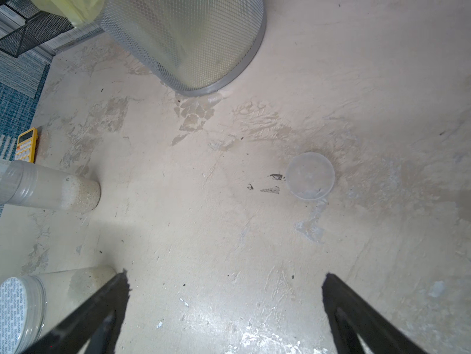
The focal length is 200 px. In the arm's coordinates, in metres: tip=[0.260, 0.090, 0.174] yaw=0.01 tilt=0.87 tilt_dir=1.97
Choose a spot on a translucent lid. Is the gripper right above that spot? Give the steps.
Translucent lid: at (4, 325)
Where the gripper would land: (282, 264)
Offset right in the picture ≈ -0.293 m
Offset up in the picture ≈ -0.063 m
Picture right, in the arm's axes = (cos(yaw), sin(yaw)) = (cos(0.01), sin(0.01)) = (1.000, 0.010)
Picture up, in the arm's axes = (-sin(yaw), cos(yaw)) = (-0.010, 1.000)
Move = offset right × picture right + offset up × picture up = -0.293 × (1.000, 0.010) + (-0.063) × (-0.010, 1.000) = (-0.292, -0.066) m
Target = tip + move = (0.260, 0.090) + (-0.292, -0.066) = (-0.032, 0.024) m
Distance to move = √((-0.292)² + (-0.066)²) = 0.299 m
Lined up (within 0.02 m)? 0.299 ≥ 0.02, so no
